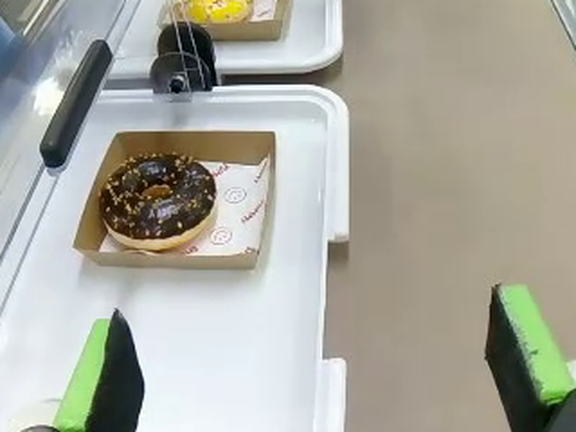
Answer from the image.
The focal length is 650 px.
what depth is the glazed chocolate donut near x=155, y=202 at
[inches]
It's 19.6in away.
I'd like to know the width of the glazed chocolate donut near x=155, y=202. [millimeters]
Best guess: 90mm.
